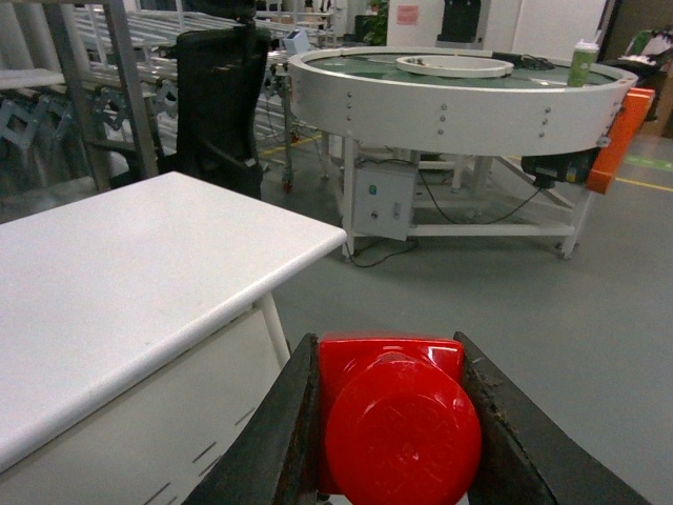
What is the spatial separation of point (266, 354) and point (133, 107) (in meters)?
0.813

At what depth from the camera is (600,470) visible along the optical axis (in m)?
0.061

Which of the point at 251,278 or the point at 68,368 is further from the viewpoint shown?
the point at 251,278

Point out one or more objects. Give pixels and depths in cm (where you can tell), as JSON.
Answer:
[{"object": "red block", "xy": [394, 416], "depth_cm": 7.0}, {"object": "grey control box", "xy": [381, 201]}, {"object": "white table", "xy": [127, 274], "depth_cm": 60.2}, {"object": "green bottle", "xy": [584, 62], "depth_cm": 170.8}]

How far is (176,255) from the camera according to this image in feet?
2.137

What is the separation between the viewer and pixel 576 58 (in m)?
1.718

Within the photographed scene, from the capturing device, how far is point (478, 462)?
66mm

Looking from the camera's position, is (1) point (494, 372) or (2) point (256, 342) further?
(2) point (256, 342)

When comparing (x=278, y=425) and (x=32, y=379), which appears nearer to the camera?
(x=278, y=425)

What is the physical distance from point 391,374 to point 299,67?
6.517 feet

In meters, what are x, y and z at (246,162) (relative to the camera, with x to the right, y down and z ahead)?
(-0.366, -0.384, 1.617)

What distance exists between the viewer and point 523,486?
61 millimetres

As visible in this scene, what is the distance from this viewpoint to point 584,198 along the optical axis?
2.019 m

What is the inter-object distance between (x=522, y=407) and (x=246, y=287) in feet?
1.736

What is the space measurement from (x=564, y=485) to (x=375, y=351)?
0.131ft

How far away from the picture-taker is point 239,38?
4.483ft

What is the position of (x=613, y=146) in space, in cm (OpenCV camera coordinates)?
(114.3, -49.0, 176.8)

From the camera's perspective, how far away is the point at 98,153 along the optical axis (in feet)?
4.873
